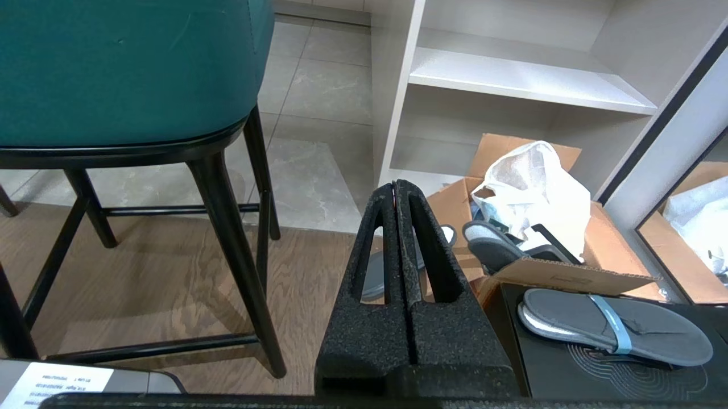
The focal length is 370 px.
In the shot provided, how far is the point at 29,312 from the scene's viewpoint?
569 mm

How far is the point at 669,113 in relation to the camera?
799 millimetres

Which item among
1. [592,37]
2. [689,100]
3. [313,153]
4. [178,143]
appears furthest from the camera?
[313,153]

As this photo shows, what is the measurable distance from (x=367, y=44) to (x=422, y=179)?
1.373 meters

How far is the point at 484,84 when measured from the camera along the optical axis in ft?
2.509

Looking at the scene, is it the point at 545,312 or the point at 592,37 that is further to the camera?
the point at 592,37

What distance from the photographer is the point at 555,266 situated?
0.587 m

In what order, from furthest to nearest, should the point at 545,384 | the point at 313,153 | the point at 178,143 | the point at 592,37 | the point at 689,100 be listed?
the point at 313,153 → the point at 592,37 → the point at 689,100 → the point at 545,384 → the point at 178,143

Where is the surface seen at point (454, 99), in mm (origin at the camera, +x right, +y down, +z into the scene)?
(281, -342, 1173)

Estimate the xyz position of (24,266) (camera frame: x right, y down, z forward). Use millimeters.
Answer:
(-790, 142, 833)

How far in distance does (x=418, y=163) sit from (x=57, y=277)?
38.86 inches

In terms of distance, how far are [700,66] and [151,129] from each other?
983 millimetres

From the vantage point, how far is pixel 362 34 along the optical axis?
7.328ft

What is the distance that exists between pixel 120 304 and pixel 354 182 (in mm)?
711

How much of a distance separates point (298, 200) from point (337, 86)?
2.648 ft

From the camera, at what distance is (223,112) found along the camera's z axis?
13.80 inches

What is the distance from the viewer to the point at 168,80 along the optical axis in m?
0.293

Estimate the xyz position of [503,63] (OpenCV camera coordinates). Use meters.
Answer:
(0.326, -0.337, 0.865)

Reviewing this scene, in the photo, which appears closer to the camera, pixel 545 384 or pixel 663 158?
pixel 545 384

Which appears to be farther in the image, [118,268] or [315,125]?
[315,125]

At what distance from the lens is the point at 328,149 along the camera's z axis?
1.328m

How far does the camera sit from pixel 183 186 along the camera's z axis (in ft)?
3.577

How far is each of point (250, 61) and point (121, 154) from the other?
0.484 feet
